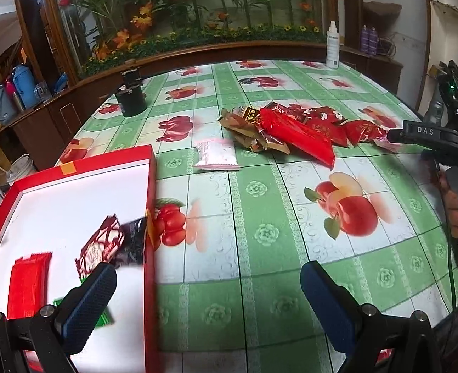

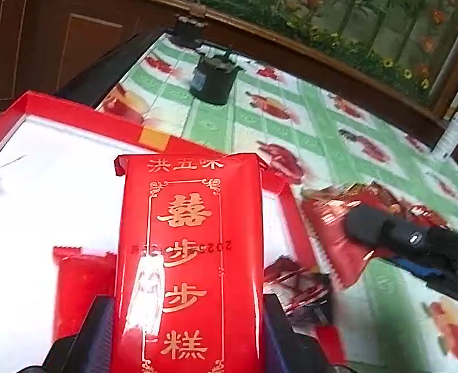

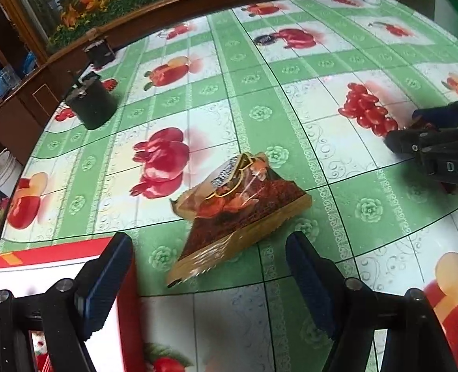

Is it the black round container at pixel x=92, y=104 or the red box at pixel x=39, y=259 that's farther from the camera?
the black round container
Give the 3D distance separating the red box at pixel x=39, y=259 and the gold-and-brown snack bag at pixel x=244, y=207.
around 18.5 cm
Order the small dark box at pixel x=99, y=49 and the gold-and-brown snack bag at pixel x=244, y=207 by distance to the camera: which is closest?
the gold-and-brown snack bag
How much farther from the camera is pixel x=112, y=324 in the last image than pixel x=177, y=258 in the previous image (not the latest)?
2.4 cm
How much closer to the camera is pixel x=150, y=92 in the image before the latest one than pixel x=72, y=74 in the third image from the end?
55.8 cm
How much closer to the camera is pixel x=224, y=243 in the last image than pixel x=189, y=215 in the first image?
10.1 cm
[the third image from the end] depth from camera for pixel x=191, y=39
around 114.4 cm
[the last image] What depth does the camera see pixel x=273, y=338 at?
around 12.3 cm
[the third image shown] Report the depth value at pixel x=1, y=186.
around 118.3 cm
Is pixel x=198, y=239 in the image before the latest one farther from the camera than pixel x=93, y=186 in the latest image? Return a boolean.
false
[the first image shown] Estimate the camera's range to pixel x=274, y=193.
around 22.9 cm
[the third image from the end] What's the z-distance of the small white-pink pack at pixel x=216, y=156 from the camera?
around 25.6 cm
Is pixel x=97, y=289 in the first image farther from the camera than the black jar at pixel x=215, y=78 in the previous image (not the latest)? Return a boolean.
false
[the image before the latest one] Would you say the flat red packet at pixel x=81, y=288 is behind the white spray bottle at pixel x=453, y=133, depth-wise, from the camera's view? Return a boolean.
false
